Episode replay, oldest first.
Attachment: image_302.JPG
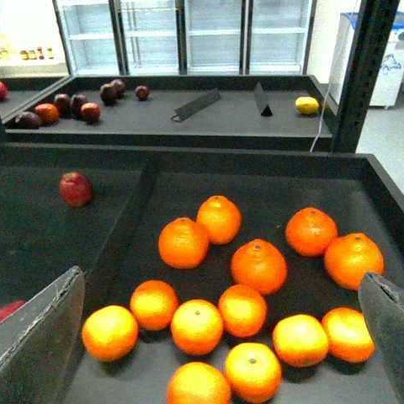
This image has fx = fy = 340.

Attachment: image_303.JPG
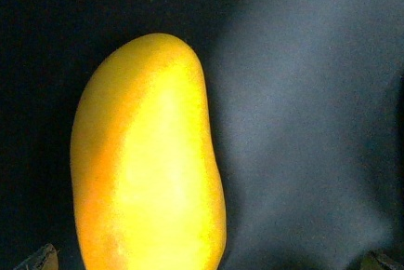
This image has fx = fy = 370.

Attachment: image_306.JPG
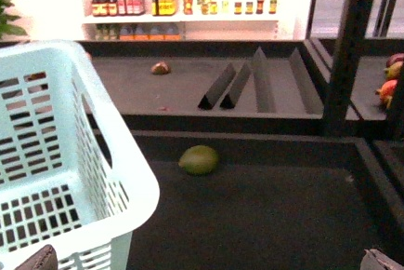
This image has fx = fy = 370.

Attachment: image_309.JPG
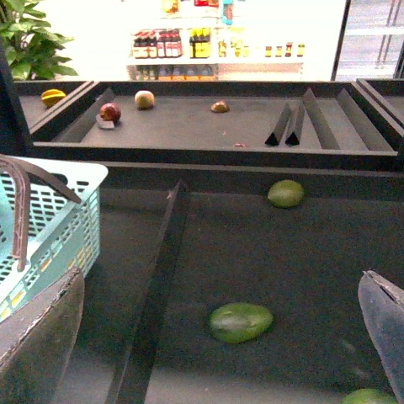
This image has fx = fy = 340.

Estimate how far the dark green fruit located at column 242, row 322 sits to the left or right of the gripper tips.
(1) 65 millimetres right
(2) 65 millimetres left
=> 1
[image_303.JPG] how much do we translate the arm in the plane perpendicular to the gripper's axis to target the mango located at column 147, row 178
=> 19 millimetres left, 1 millimetre up
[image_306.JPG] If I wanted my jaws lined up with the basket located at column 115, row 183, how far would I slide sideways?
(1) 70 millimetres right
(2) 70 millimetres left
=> 2
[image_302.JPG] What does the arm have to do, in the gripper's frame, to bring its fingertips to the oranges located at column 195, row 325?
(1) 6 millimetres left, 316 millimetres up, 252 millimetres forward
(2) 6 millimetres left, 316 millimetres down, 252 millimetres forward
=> 2
